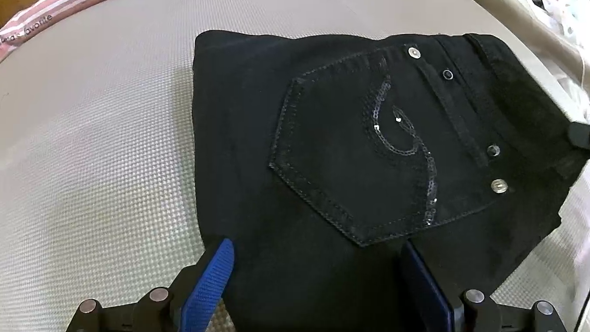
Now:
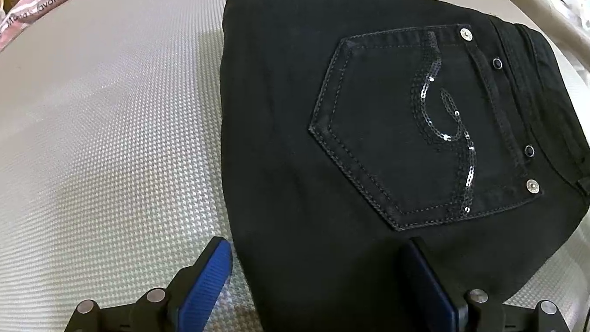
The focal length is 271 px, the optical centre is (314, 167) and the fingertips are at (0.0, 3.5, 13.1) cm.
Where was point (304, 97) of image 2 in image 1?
[262, 136]
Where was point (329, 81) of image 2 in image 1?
[284, 119]
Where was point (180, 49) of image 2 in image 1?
[160, 84]
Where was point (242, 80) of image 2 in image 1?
[205, 126]
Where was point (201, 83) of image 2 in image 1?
[178, 119]
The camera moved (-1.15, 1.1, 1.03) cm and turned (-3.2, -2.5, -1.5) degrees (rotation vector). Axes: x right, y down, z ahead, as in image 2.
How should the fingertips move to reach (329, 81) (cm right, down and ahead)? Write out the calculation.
Same point in image 1: (284, 119)
Lens distortion: too large to triangulate
Estimated depth ≈ 13.6 cm
Right of the camera ≈ 0.8 cm
Down from the camera ≈ -4.5 cm
From the fingertips = (right, down, depth) - fingertips = (0.8, -4.5, 13.6) - (0.0, 3.5, 13.1) = (0.8, -8.0, 0.5) cm
Between the fingers? no
